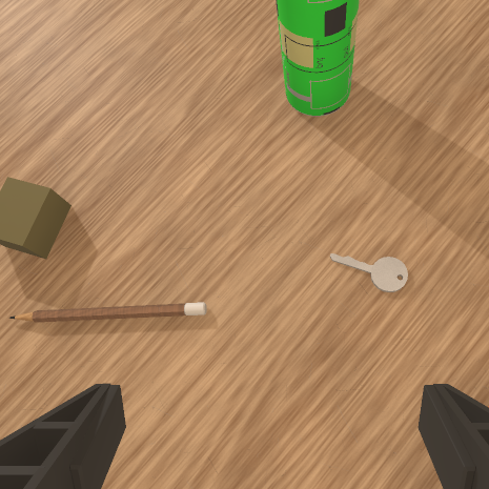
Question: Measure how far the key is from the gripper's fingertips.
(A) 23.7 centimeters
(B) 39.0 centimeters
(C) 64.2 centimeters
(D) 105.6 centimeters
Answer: A

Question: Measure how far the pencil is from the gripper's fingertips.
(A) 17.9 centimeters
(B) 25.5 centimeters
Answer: B

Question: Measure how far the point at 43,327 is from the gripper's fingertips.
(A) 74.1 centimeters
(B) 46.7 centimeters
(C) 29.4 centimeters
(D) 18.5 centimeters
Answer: C

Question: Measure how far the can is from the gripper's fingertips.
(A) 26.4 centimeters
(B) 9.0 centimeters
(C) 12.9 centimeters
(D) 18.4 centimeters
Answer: A

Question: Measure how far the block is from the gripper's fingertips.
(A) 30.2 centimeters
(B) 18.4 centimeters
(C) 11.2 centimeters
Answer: A

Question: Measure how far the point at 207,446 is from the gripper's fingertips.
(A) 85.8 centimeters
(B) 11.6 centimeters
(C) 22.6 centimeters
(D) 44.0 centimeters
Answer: C

